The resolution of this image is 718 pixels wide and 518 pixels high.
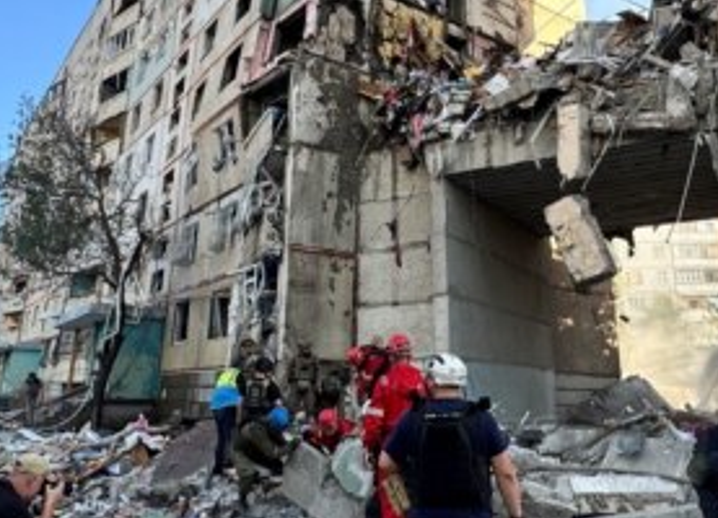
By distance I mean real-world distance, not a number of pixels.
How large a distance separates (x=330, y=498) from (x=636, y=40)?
11016 millimetres

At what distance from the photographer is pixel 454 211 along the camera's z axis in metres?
13.6

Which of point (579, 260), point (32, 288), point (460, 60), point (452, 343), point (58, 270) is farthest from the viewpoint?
point (32, 288)

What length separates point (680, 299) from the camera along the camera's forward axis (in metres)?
47.8

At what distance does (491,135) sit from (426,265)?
3.09 metres

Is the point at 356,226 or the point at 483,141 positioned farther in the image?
the point at 356,226

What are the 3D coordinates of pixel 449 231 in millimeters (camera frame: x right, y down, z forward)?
(1880, -659, 13388)

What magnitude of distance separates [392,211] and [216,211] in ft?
19.9

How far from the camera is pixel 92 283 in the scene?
25003mm

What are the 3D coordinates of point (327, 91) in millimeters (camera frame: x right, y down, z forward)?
(-700, -4065, 15308)

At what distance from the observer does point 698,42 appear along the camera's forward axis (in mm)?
12380

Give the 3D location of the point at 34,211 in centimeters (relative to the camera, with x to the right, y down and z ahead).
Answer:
(-963, -161, 2002)

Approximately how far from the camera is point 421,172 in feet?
47.0

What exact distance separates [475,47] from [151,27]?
16522mm

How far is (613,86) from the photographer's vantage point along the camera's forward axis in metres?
11.7

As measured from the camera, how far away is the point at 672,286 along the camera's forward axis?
160ft

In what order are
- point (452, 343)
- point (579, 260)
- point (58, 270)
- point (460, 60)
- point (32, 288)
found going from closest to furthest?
point (579, 260), point (452, 343), point (460, 60), point (58, 270), point (32, 288)

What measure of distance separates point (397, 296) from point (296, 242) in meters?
2.47

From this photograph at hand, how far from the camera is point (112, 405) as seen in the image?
1734 centimetres

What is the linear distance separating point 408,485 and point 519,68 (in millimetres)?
10867

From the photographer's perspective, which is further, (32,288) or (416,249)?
(32,288)

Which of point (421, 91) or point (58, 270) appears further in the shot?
point (58, 270)

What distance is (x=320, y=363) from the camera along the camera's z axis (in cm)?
1408
